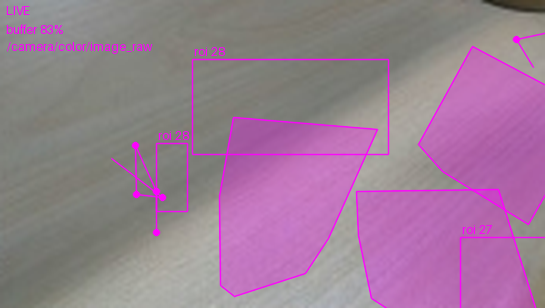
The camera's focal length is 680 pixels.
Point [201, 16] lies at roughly 264 mm from the camera.
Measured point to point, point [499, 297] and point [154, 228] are 87 mm apart.
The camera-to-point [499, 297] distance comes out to 172 mm.
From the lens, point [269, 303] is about 161 mm away.
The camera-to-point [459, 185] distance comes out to 203 mm.
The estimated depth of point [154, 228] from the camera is 175 mm.
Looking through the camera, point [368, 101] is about 232 mm away.
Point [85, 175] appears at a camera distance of 186 mm.
